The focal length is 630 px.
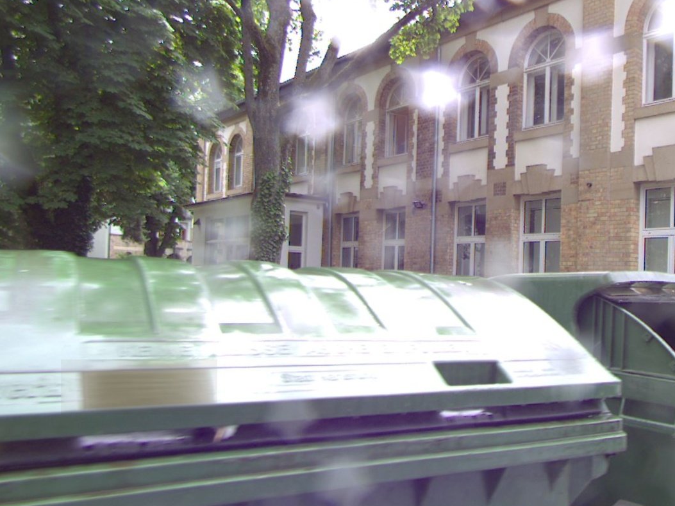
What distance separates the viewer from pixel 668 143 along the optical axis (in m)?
10.3

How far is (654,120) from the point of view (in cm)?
1069

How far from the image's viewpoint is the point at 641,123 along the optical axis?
35.8ft

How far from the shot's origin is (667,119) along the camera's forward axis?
34.4 ft

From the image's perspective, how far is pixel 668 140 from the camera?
1031 centimetres

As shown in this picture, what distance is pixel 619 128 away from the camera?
36.7ft
